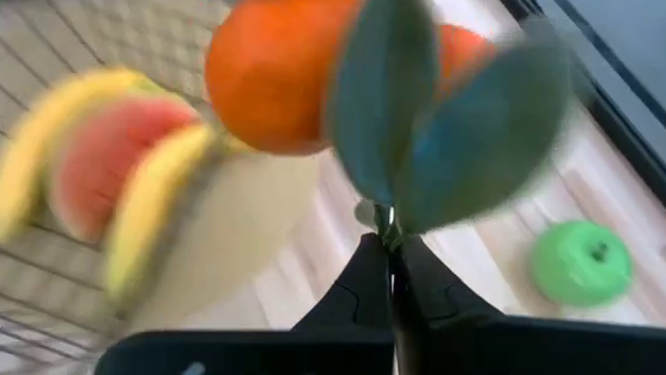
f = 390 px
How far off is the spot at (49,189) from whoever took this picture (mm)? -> The z-distance from the camera to the spot at (49,189) is 311 mm.
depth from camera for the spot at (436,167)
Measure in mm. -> The z-distance from the camera to the spot at (436,167) is 88 mm.
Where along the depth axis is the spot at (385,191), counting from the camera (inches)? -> The spot at (385,191) has a depth from the camera of 3.7 in.
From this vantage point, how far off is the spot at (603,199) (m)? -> Along the camera's viewing axis, the spot at (603,199) is 0.424 m out.
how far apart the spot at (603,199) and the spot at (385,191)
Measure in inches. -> From the spot at (603,199) to the spot at (385,191) it is 17.4 in.
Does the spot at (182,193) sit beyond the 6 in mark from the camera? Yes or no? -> yes
